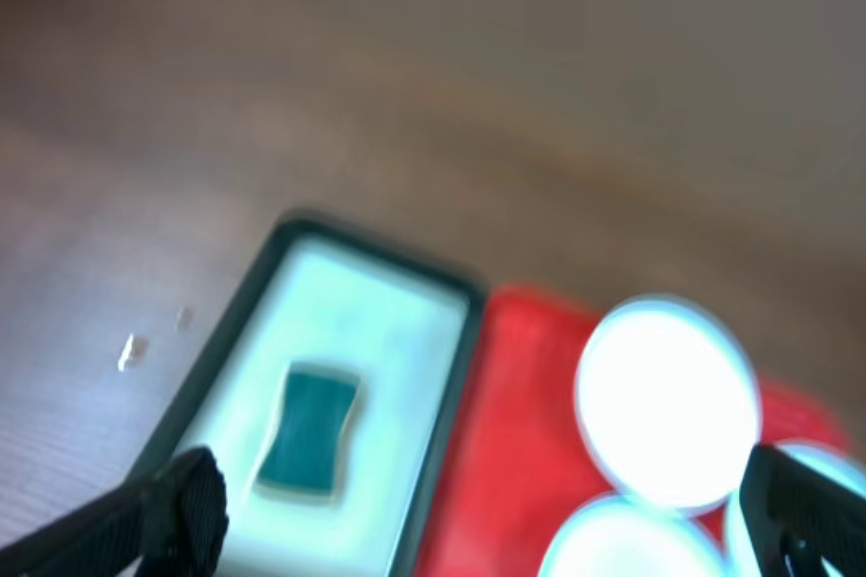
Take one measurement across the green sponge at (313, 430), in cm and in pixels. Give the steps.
Physical size ≈ 4.4 cm
Endpoints: (279, 422), (340, 437)
Apparent size = sqrt((340 - 279)^2 + (437 - 422)^2) = 63 px
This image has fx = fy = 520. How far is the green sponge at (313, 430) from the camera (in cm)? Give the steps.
Distance from the camera = focal length * physical size / apparent size = 520 * 4.4 / 63 = 36.3 cm
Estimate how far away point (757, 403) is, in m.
0.536
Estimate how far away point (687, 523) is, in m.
0.444
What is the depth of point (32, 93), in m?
0.461
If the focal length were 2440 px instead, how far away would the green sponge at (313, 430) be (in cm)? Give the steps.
Distance from the camera = focal length * physical size / apparent size = 2440 * 4.4 / 63 = 170.4 cm
